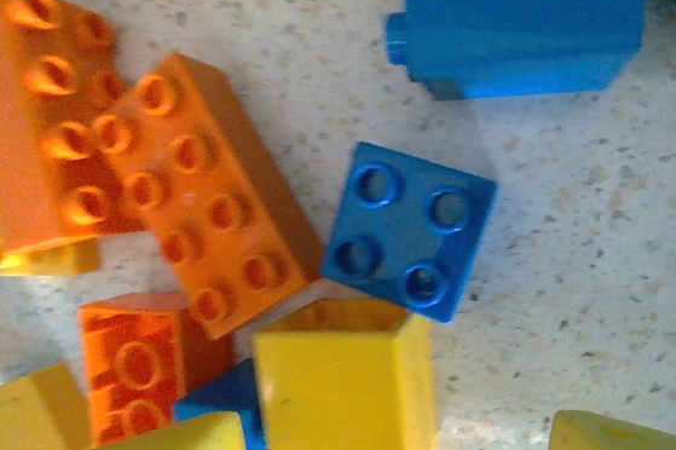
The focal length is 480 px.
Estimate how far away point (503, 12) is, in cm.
7.8
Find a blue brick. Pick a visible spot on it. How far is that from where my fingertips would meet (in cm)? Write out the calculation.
Where the fingertips would meet: at (395, 436), depth ≈ 9.3 cm
Blue brick: at (412, 215), depth ≈ 9.8 cm
Forward = object depth − fingertip depth = 9.8 − 9.3 = 0.5 cm
Right of the fingertips ≈ 0.4 cm
Down from the fingertips ≈ -4.4 cm
Distance = √(forward² + right² + down²) = √(0.5² + 0.4² + (-4.4)²) = 4.4 cm
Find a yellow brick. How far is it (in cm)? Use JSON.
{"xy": [345, 367], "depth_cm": 9.5}
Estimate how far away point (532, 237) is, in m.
0.112
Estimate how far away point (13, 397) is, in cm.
14.4
